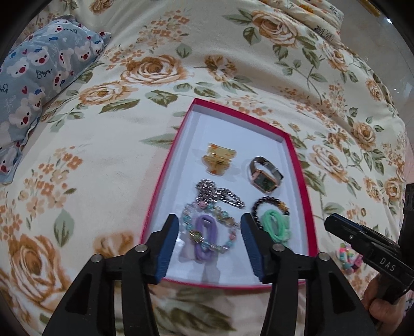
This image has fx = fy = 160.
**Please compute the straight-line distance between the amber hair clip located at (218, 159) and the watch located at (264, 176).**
6.9 cm

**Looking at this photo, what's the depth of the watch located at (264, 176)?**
21.7 cm

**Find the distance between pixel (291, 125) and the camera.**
36.9 cm

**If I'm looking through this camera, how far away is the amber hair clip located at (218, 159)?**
21.1 cm

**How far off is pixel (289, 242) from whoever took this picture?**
19.1 cm

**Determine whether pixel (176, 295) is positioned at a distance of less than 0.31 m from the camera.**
Yes

